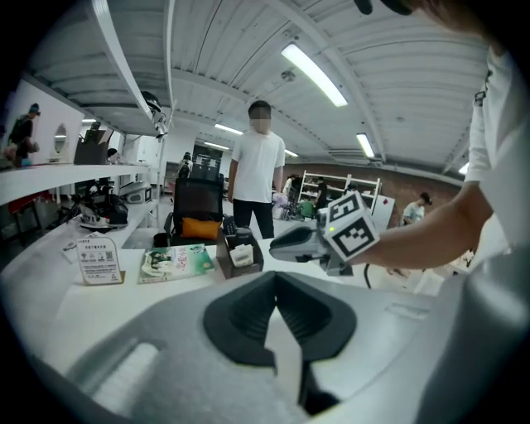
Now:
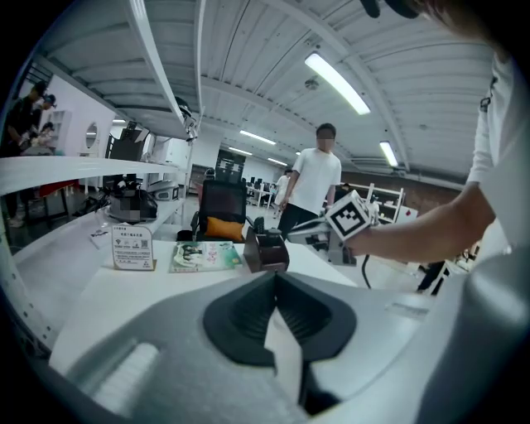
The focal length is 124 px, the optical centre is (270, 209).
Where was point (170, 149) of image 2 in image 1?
[142, 147]
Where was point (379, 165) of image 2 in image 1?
[356, 156]
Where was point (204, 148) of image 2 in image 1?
[179, 144]
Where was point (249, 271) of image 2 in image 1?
[222, 275]
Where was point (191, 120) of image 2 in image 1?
[161, 115]
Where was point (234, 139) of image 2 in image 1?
[210, 133]
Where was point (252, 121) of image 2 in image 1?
[227, 114]
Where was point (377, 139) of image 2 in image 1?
[354, 131]
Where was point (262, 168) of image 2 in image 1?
hidden
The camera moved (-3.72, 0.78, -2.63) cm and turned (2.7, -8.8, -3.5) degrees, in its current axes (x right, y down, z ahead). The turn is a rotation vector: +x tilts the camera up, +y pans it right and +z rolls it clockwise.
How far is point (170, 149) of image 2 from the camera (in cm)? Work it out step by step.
Same point in image 1: (142, 147)
Lens distortion: too large to triangulate
Depth ≈ 383.1 cm
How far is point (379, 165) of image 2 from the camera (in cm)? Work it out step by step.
Same point in image 1: (356, 156)
Lens distortion: too large to triangulate
Depth ≈ 324.7 cm
